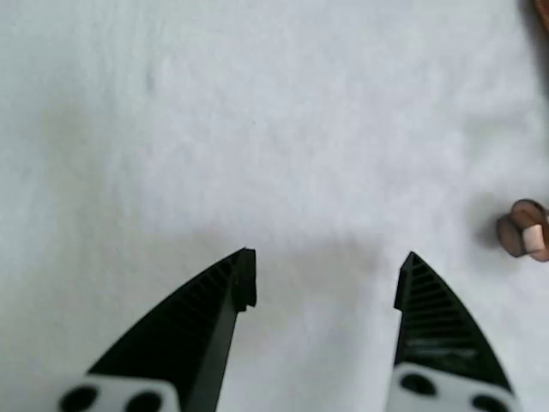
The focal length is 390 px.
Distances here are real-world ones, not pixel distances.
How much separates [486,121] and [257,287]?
0.100 m

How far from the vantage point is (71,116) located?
16.1 cm

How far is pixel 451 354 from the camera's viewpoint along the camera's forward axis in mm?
87

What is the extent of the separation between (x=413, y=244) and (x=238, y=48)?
100mm

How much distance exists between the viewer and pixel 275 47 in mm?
152

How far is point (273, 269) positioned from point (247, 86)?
72 millimetres

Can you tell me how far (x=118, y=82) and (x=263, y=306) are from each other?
0.353 ft

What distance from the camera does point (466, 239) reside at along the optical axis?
13.3 cm

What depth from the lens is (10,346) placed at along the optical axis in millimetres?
153

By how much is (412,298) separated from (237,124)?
0.089m

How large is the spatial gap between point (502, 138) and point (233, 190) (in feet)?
0.318

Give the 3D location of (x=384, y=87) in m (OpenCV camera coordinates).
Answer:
(0.041, -0.044, 0.144)

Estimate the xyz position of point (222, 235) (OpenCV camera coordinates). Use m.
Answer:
(-0.019, 0.011, 0.146)

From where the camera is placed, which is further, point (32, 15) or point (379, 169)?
point (32, 15)

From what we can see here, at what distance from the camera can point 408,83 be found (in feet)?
0.468

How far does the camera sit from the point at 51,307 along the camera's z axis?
0.500 feet

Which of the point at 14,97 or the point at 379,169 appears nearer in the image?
the point at 379,169

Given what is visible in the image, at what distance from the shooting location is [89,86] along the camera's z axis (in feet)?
0.531

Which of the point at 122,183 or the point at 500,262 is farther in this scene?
the point at 122,183

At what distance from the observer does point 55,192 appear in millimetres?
158

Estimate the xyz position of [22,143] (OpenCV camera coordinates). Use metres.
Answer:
(-0.106, -0.026, 0.163)
